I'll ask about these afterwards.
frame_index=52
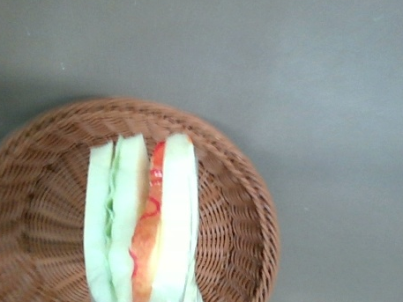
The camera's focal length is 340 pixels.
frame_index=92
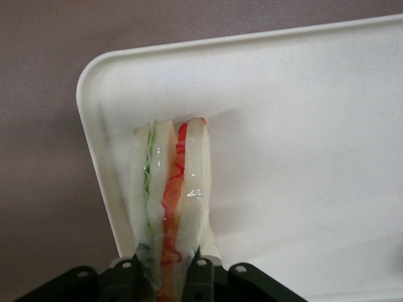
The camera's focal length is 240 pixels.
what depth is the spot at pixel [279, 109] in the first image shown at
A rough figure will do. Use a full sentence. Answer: The spot at pixel [279, 109] in the first image shown sits 341 millimetres from the camera.
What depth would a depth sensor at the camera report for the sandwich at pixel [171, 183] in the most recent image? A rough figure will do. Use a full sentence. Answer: The depth of the sandwich at pixel [171, 183] in the most recent image is 140 millimetres.
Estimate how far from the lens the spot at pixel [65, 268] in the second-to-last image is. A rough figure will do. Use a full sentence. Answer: The spot at pixel [65, 268] in the second-to-last image sits 341 millimetres from the camera.
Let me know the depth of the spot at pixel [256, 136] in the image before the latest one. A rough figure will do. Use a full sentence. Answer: Looking through the camera, the spot at pixel [256, 136] in the image before the latest one is about 345 millimetres away.
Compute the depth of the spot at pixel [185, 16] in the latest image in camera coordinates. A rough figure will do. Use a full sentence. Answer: As far as I can tell, the spot at pixel [185, 16] in the latest image is 166 millimetres from the camera.
